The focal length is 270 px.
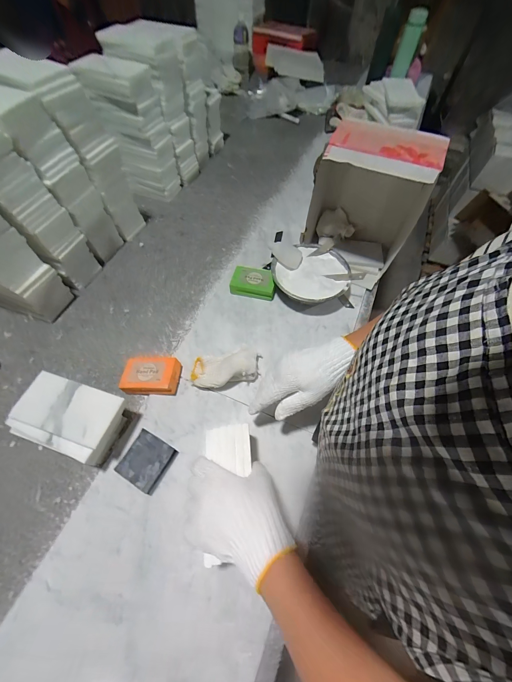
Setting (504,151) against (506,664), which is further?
(504,151)

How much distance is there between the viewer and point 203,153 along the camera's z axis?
0.882 metres

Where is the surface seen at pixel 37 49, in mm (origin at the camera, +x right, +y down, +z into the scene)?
(-890, -1186, 1097)

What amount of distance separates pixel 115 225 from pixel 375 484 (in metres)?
0.747

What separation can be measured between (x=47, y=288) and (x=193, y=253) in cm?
32.0

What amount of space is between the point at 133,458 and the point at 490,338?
0.459 meters

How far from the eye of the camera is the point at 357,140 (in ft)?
1.527

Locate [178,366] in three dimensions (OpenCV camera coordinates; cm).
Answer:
(-13.9, 4.6, 48.5)

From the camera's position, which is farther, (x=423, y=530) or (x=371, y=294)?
(x=371, y=294)

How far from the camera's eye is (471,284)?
18.3 centimetres

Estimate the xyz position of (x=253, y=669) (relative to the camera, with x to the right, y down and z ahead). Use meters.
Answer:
(-0.003, 0.381, 0.313)

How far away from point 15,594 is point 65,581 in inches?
2.73

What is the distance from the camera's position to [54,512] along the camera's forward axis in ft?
1.308

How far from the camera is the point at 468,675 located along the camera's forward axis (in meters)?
0.133

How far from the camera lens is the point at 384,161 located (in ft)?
1.426

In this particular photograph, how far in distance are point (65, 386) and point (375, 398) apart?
1.430 ft

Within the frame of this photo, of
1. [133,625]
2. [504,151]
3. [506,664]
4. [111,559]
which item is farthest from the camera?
[504,151]

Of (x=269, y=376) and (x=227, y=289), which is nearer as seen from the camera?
(x=269, y=376)

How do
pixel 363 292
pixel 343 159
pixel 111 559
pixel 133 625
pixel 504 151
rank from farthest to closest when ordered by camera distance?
pixel 504 151, pixel 363 292, pixel 343 159, pixel 111 559, pixel 133 625

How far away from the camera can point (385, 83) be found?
92.5 centimetres

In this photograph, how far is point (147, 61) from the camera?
632 millimetres

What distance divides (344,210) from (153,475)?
667mm

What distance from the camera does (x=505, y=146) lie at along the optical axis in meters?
1.475
